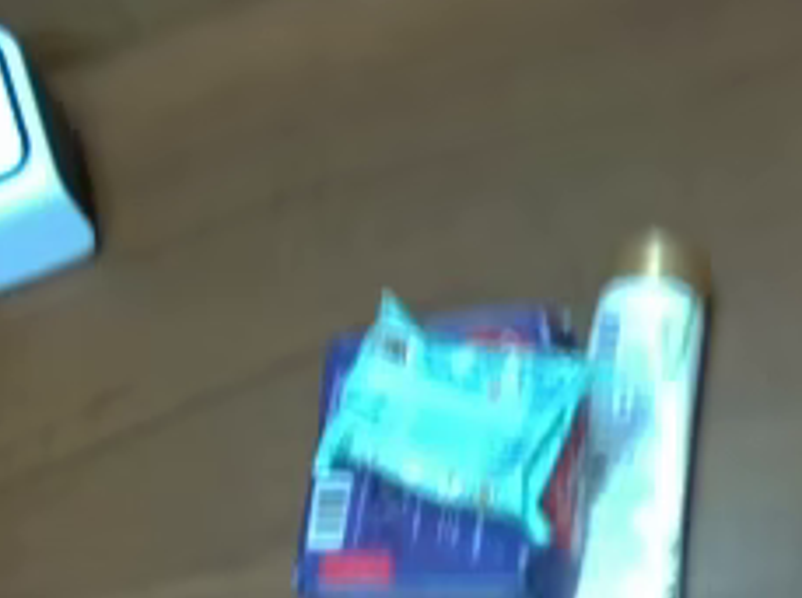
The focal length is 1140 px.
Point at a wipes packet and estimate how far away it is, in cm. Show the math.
Location: (457, 410)
Edge pixels: (431, 497), (482, 344)
Apparent span = √((482 − 431)² + (497 − 344)²) = 161 px
Real span ≈ 6.8 cm
Distance from the camera = focal length × real span ÷ apparent span = 1140 × 6.8 ÷ 161 = 48.1 cm
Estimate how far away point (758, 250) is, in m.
0.56
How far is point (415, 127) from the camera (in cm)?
64.7
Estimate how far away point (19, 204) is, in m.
0.64
